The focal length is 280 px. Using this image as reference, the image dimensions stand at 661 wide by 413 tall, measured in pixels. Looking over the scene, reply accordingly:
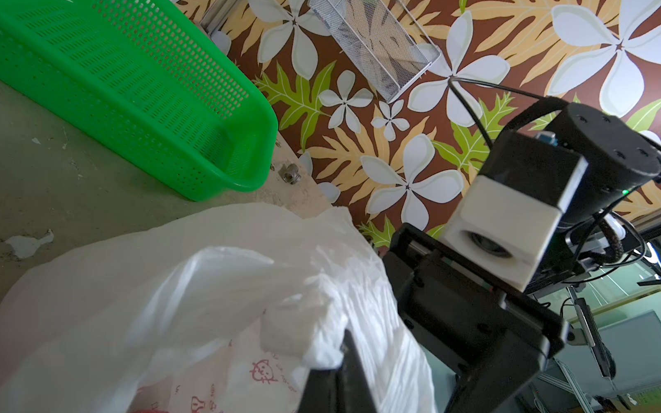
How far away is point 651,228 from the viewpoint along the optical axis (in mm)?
617

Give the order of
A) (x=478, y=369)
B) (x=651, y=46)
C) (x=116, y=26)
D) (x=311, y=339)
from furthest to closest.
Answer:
(x=651, y=46) > (x=116, y=26) > (x=478, y=369) > (x=311, y=339)

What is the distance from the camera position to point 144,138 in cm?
32.1

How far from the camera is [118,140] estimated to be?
0.33 metres

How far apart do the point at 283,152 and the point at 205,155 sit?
250mm

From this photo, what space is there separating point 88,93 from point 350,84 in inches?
21.83

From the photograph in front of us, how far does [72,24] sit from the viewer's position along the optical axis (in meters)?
0.39

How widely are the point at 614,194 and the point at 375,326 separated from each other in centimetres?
16.8

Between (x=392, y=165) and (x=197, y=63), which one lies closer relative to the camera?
(x=197, y=63)

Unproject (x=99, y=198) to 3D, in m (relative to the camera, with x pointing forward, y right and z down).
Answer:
(0.316, -0.256, -0.010)

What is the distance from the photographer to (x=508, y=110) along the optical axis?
0.62 m

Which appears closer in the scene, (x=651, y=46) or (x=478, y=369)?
(x=478, y=369)

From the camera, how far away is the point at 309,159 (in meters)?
0.82

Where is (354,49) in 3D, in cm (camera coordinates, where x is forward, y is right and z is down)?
(59.6, 5.4, -32.8)

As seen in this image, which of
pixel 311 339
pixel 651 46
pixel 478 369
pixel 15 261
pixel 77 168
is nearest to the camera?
pixel 311 339

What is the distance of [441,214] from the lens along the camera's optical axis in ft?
2.49

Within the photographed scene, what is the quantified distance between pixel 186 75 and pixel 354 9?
0.42 metres

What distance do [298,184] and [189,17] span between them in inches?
19.61

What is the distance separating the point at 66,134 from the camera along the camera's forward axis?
12.58 inches

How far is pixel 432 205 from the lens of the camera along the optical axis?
758mm

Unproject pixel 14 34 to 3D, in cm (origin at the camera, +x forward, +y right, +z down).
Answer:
(23.6, -26.8, -13.8)

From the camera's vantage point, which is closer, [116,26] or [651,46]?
[116,26]

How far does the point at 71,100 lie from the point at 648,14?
0.95 metres
